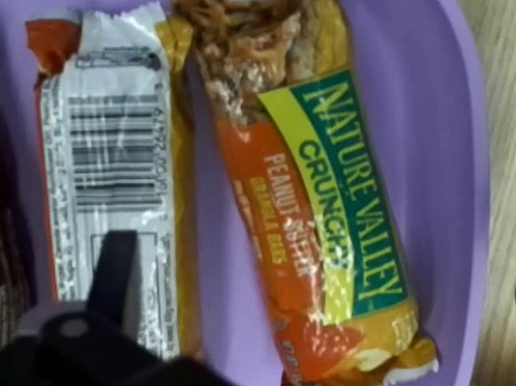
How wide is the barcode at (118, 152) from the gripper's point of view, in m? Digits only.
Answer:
0.023
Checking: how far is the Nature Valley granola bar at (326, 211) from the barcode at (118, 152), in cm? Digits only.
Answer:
5.7
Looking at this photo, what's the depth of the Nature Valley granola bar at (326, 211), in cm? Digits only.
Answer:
18.6
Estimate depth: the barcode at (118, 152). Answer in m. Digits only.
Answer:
0.186
